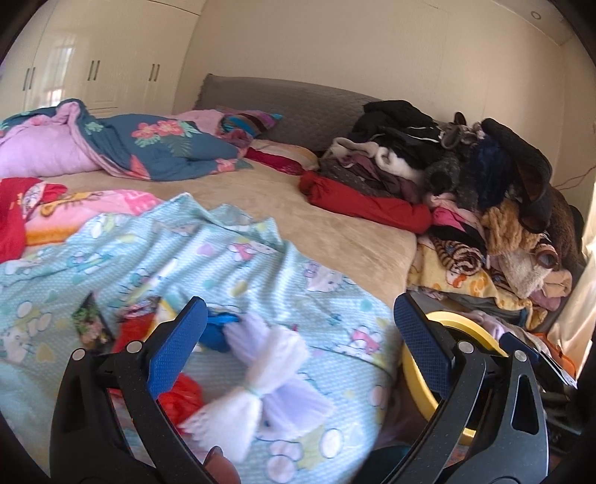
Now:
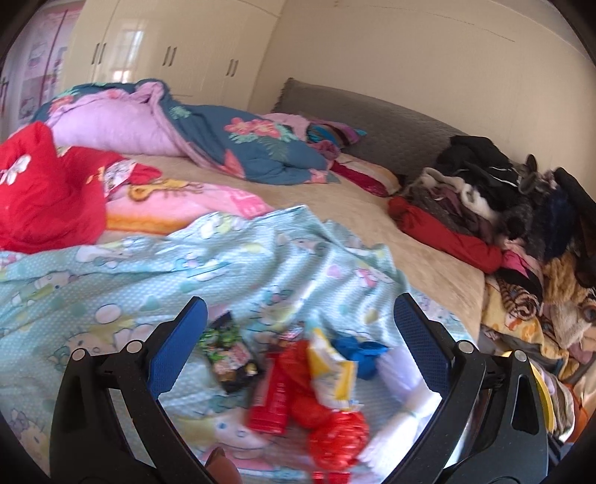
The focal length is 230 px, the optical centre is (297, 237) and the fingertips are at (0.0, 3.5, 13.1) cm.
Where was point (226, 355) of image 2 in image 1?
[90, 328]
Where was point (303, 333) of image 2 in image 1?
[152, 307]
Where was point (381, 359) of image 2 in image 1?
[226, 328]
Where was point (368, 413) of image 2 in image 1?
[213, 385]
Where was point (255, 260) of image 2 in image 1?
[132, 250]
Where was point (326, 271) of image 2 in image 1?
[195, 250]
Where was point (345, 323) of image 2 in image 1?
[208, 297]
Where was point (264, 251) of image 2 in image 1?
[138, 240]
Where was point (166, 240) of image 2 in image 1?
[64, 244]
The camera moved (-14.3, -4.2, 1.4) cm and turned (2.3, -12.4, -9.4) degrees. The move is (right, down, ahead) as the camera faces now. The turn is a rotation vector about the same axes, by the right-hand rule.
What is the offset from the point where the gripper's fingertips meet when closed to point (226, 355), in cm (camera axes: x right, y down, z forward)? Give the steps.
In image 1: (90, 328)
Lens distortion: too large to triangulate
Depth ~ 19.8 cm
Right of the camera ~ -7.0 cm
Down from the camera ~ 11.8 cm
Offset = (right, down, depth) - fingertips = (-7.0, 11.8, 19.8) - (0.0, 3.5, 13.1) = (-7.0, 8.3, 6.7) cm
Would the fingertips close on that exact spot? no
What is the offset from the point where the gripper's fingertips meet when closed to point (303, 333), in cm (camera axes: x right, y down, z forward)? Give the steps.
In image 1: (152, 307)
Lens distortion: too large to triangulate
Depth ~ 24.6 cm
Right of the camera ~ 0.6 cm
Down from the camera ~ 11.1 cm
Offset = (right, down, depth) - fingertips = (0.6, 11.1, 24.6) - (0.0, 3.5, 13.1) = (0.6, 7.6, 11.5) cm
Would the fingertips close on that exact spot? no
